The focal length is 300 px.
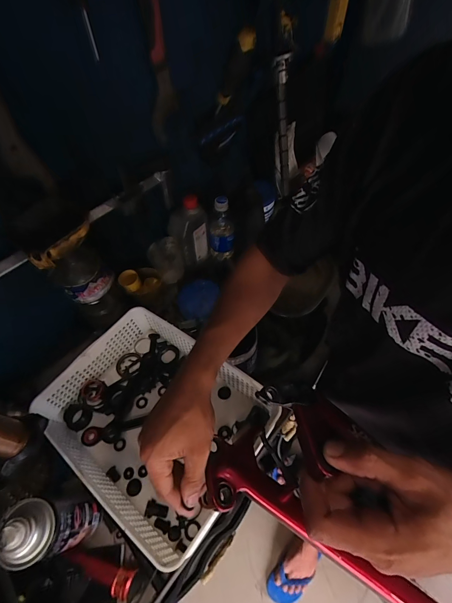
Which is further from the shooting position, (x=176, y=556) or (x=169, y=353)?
(x=169, y=353)

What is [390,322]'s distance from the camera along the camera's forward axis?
0.266 metres

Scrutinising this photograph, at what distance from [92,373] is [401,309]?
0.506 metres

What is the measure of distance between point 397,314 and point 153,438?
0.262 metres

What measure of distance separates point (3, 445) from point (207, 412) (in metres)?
0.184

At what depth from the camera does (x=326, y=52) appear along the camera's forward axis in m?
0.772

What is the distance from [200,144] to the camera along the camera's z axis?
57.6 centimetres

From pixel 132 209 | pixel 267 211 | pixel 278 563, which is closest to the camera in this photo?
pixel 132 209

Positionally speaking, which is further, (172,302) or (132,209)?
(172,302)

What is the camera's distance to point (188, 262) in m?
0.703

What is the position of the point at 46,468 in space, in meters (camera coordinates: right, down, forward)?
(-0.247, 0.230, 0.413)

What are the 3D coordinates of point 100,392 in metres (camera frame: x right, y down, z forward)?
(-0.224, 0.163, 0.538)

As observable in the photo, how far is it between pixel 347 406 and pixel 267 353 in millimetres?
204

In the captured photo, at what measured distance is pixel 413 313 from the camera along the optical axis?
0.239 meters

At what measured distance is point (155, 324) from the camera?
1.897ft

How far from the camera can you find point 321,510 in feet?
0.671

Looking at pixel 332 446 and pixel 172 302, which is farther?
pixel 172 302

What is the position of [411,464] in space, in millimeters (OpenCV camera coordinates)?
(127, 111, 205)

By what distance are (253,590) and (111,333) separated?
107.7 centimetres

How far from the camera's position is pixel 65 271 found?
461 millimetres

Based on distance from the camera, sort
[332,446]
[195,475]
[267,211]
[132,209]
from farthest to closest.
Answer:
1. [267,211]
2. [132,209]
3. [195,475]
4. [332,446]

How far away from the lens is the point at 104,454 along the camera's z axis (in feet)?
1.608

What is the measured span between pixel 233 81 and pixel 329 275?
1.345 ft
